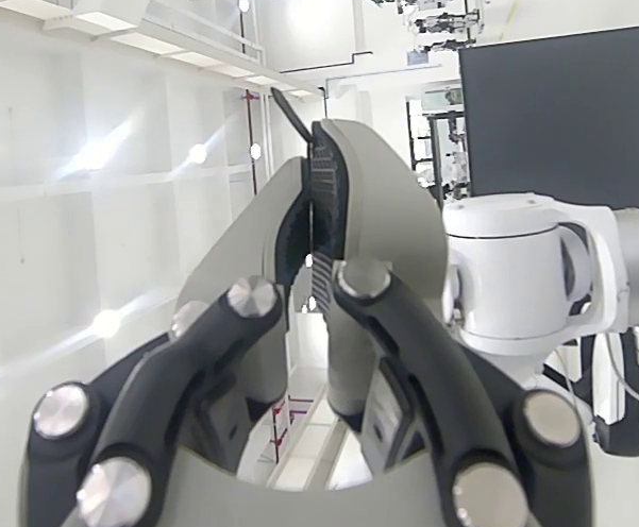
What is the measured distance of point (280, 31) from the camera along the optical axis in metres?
6.967

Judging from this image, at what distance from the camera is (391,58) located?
21.886 feet

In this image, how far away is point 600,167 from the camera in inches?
65.19

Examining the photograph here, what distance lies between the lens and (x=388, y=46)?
664.5cm

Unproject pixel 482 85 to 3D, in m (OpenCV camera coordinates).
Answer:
(0.561, -0.583, 1.634)

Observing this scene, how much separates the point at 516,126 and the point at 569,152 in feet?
0.613

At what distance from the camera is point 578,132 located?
64.40 inches

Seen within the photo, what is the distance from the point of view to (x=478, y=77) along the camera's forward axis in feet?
5.344

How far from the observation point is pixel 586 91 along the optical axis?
1.602 meters

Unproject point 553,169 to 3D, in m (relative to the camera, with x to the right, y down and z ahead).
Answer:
(0.785, -0.305, 1.674)

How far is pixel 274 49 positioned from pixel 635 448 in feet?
21.249

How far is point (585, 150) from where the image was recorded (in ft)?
5.406

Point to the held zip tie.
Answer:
[288,118]
